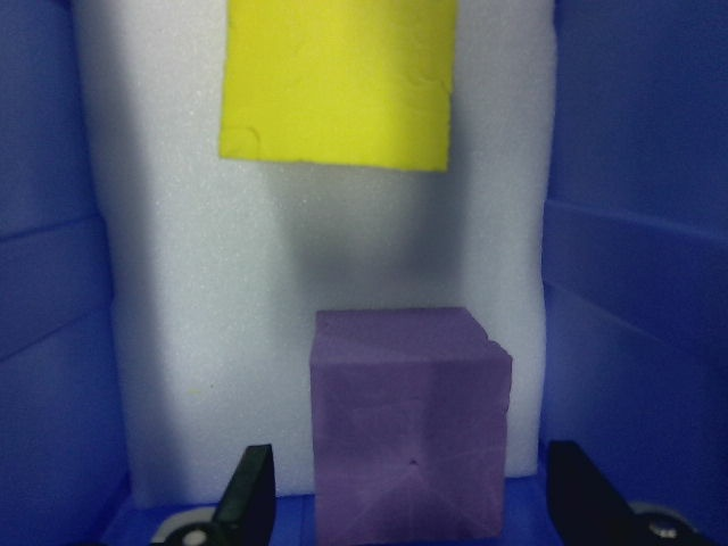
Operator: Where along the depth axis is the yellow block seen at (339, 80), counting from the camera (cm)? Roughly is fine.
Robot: 13 cm
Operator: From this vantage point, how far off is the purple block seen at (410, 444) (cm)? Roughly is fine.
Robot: 16 cm
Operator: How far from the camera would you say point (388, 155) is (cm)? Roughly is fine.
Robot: 14 cm
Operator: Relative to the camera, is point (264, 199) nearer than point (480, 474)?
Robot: No
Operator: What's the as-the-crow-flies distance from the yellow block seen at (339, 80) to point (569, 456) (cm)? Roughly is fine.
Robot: 11 cm
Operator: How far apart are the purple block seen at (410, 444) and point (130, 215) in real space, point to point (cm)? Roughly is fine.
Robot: 13 cm
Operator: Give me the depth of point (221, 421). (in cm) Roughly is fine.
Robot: 21 cm
